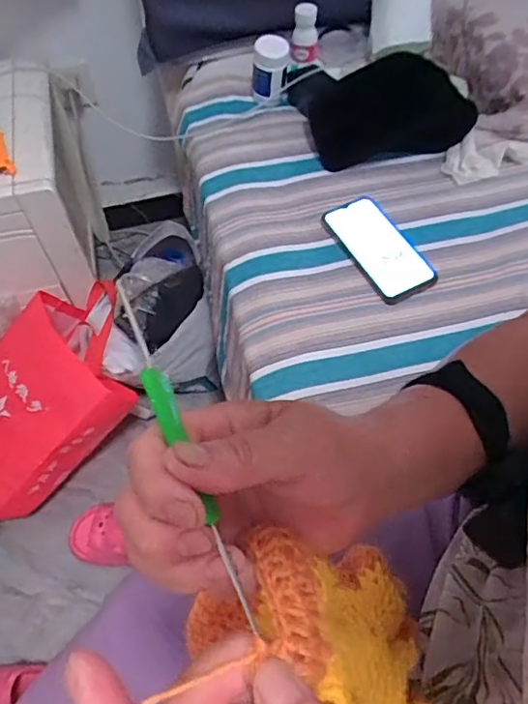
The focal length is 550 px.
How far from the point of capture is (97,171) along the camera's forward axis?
140.2 centimetres

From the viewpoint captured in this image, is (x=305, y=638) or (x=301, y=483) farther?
(x=301, y=483)

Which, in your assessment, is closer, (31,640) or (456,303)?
(456,303)

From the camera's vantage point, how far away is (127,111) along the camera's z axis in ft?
4.215

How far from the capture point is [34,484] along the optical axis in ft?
3.204

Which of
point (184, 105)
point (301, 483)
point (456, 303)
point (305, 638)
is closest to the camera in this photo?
point (305, 638)

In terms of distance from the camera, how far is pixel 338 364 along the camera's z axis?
0.646 meters

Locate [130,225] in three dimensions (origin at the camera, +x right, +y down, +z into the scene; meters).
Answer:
(-0.361, -0.340, 1.489)

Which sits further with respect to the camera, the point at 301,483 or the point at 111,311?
the point at 111,311

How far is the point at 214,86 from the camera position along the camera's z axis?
0.939 meters

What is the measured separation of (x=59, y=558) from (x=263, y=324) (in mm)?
679

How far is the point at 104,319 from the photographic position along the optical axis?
41.42 inches

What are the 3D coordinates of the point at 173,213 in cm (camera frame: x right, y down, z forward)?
(-24.3, -37.2, 148.4)

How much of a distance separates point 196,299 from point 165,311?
0.220 feet

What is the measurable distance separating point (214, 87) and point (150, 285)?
14.21 inches

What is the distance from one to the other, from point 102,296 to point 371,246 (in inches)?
22.08

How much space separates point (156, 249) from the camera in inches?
46.23

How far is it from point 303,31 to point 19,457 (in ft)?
2.982

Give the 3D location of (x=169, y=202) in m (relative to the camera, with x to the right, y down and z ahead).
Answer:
(-0.249, -0.395, 1.461)

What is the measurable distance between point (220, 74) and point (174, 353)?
50.3cm

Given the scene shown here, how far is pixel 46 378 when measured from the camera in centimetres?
95.0

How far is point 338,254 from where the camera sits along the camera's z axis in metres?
0.730

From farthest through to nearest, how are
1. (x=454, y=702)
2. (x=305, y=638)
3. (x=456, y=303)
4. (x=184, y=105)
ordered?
(x=184, y=105), (x=456, y=303), (x=454, y=702), (x=305, y=638)
